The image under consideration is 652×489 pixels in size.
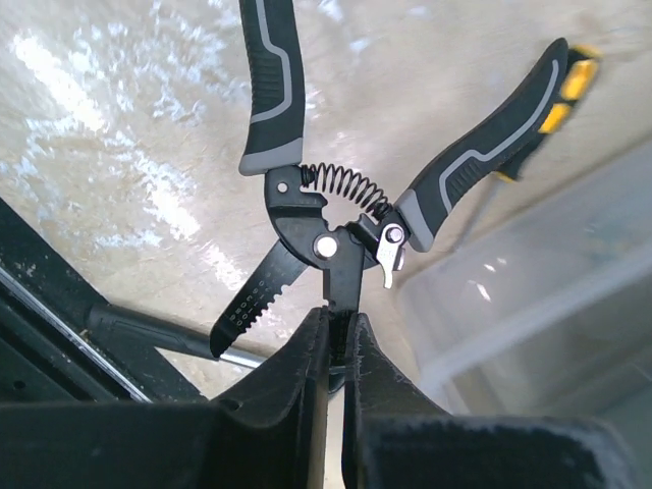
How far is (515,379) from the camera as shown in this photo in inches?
13.47

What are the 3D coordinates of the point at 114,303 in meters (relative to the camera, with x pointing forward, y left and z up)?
(0.269, 0.124, -0.035)

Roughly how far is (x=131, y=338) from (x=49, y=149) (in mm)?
115

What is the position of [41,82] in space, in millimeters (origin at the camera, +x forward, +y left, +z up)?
(221, 135, 78)

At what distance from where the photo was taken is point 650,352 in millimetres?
352

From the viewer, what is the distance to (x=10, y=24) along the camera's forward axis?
0.21 metres

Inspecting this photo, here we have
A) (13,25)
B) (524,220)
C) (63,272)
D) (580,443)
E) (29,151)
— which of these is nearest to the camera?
(580,443)

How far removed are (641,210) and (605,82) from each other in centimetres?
10.3

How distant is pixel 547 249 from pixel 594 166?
0.208ft

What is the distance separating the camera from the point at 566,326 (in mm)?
328

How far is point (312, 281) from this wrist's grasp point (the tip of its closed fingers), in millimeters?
134

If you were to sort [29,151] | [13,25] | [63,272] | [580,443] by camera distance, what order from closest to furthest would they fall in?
[580,443] < [13,25] < [29,151] < [63,272]

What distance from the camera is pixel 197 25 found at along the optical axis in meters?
0.22

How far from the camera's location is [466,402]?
343 millimetres

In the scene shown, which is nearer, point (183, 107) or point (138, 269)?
point (183, 107)

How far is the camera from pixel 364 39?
231mm

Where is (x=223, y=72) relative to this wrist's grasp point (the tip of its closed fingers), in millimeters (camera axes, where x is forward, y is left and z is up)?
(81, 57, 113)

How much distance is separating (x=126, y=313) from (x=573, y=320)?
31.7 centimetres

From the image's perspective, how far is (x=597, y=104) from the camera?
262 mm

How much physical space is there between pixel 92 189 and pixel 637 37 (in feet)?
1.07

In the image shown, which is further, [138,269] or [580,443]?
[138,269]

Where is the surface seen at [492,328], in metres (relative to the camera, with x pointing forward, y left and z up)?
(0.318, -0.125, -0.063)

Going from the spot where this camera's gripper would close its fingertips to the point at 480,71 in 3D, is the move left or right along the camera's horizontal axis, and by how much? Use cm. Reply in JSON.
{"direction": "right", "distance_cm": 8.4}

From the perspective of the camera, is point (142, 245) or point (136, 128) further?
point (142, 245)

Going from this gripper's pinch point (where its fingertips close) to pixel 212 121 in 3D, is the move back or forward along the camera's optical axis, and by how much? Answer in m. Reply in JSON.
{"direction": "forward", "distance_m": 0.089}

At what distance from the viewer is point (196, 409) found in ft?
0.11

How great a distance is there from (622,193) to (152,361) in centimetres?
33.8
